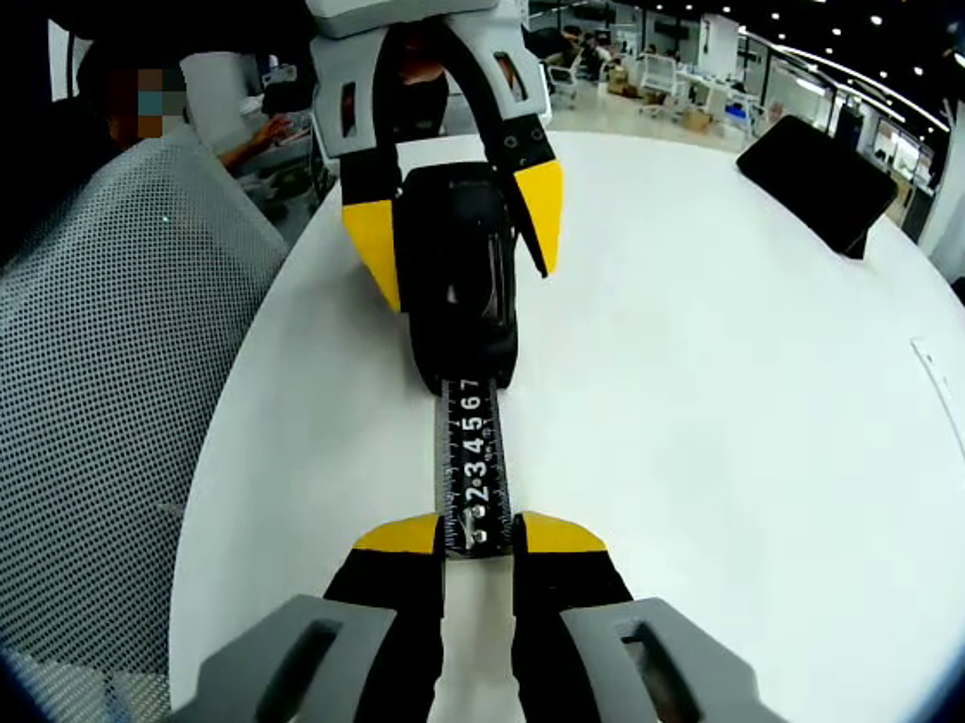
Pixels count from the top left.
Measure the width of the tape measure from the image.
about 2.4 centimetres
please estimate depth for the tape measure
about 13.5 centimetres
